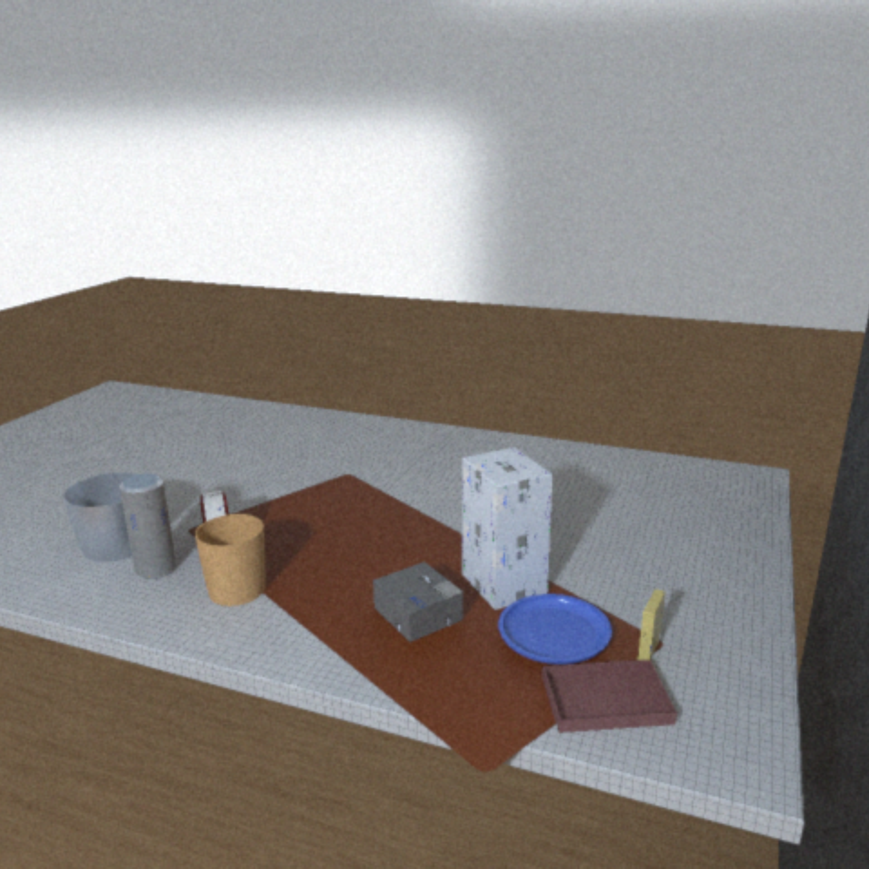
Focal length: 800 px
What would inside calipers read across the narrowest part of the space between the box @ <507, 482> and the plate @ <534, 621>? ~1 centimetre
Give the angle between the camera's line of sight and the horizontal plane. ~22°
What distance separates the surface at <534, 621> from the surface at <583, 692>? ~13 centimetres
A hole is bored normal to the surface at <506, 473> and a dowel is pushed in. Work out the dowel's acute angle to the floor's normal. ~1°
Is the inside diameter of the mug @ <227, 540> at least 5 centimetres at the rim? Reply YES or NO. YES
